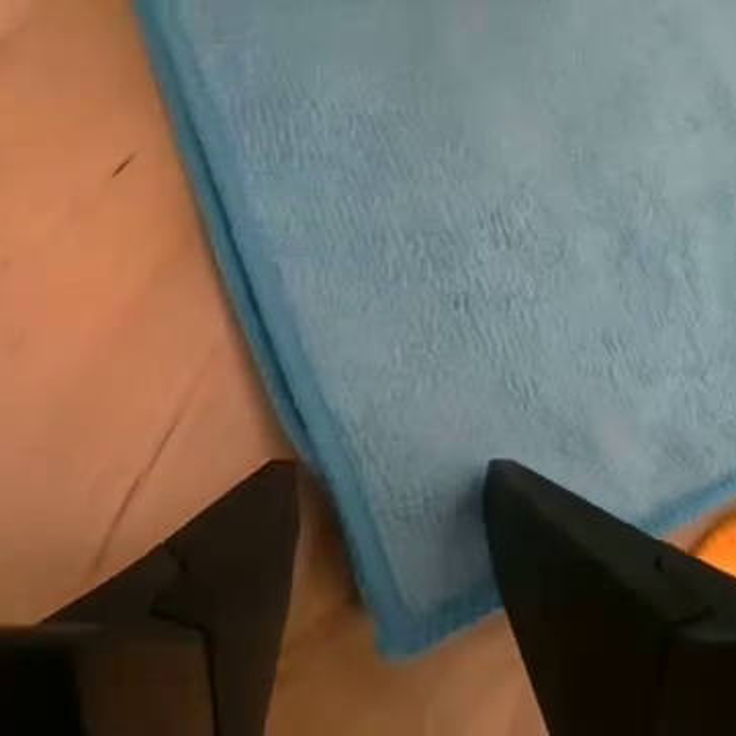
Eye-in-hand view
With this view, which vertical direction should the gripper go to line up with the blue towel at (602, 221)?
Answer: Up.
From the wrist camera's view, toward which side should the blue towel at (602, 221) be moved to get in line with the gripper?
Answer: Left.
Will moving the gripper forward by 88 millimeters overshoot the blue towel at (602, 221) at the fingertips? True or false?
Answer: True.
